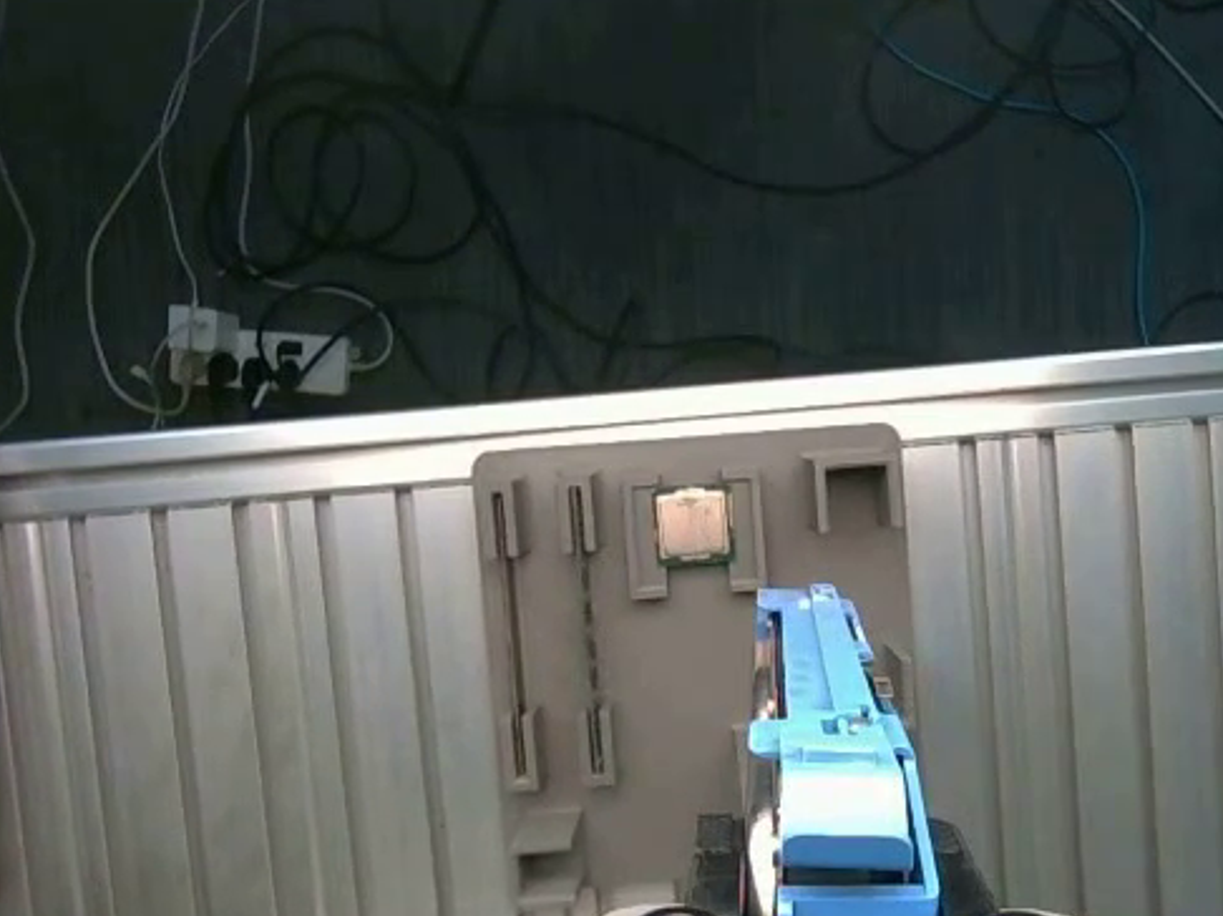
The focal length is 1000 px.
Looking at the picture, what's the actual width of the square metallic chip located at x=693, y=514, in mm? roughly 34 millimetres
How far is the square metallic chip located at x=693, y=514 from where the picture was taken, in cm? It's about 47.1 centimetres away.
